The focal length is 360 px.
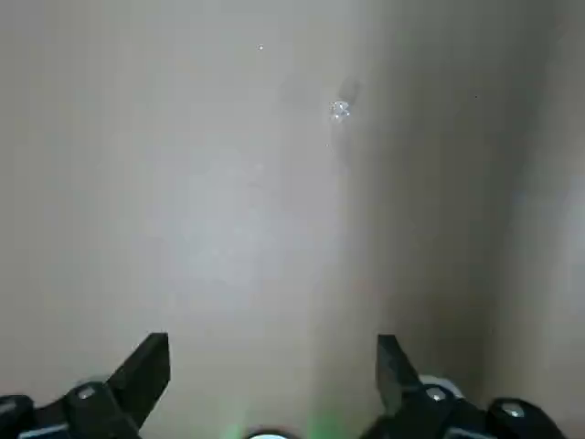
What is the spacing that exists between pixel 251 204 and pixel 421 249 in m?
0.293

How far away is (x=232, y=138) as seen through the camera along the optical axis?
0.559 metres

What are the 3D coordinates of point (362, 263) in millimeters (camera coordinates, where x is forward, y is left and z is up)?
(602, -116, -67)

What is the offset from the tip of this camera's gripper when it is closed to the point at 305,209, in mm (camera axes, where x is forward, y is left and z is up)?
(427, -27, 75)

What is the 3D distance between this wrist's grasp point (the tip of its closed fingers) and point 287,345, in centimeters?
51.4

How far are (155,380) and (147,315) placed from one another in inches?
22.05

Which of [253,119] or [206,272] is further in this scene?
[206,272]

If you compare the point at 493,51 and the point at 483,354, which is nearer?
the point at 493,51

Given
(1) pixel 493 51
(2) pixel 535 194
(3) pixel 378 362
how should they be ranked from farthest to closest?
(2) pixel 535 194 > (1) pixel 493 51 > (3) pixel 378 362

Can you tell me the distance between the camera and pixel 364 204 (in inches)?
22.77

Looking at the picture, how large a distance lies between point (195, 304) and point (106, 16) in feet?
1.556

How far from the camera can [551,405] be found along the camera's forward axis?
0.653 m

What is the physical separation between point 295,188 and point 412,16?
0.306 m

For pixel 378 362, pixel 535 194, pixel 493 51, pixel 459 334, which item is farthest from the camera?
pixel 459 334

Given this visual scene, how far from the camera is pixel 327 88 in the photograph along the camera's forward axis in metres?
0.538

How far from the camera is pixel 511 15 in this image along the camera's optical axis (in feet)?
1.664

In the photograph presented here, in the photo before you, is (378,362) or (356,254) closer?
(378,362)

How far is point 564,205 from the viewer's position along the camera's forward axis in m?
0.568

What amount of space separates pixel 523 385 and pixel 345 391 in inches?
12.80

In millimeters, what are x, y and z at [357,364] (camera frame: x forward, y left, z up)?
(646, -116, -256)

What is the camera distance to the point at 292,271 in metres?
0.608

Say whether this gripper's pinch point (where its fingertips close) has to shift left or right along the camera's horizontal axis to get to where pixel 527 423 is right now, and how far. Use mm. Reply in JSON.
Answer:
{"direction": "right", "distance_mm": 64}

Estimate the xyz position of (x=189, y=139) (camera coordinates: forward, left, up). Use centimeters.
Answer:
(56.2, 16.6, 13.5)

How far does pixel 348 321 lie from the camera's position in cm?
62.7

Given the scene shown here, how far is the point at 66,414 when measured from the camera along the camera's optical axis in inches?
3.52

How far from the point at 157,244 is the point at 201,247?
7.6 centimetres

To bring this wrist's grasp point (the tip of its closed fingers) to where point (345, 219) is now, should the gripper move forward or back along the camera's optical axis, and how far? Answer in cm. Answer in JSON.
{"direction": "forward", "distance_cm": 42.9}
